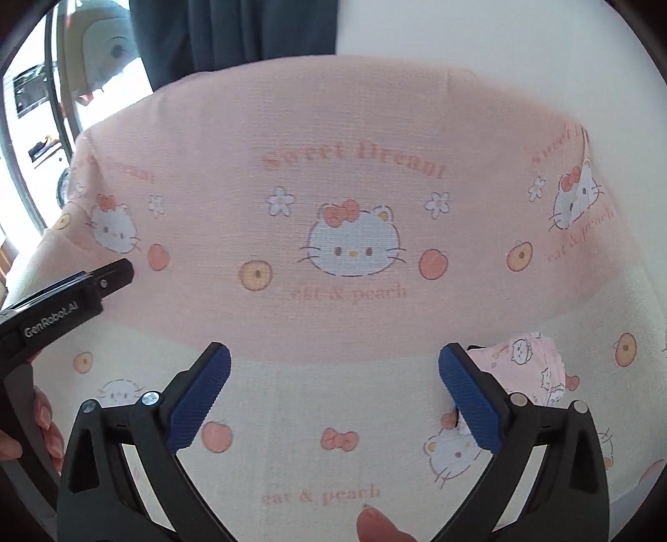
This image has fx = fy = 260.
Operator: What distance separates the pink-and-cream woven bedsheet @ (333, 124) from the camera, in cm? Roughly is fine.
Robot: It's about 39 centimeters away.
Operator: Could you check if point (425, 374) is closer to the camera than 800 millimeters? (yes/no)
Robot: yes
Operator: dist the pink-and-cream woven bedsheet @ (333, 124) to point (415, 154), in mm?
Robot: Around 157 millimeters.
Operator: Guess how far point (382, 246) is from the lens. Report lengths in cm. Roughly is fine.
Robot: Roughly 49 centimeters from the viewpoint.
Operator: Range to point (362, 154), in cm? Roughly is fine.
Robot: The camera is 42 centimeters from point (362, 154).
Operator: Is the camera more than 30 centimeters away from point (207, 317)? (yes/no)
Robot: yes
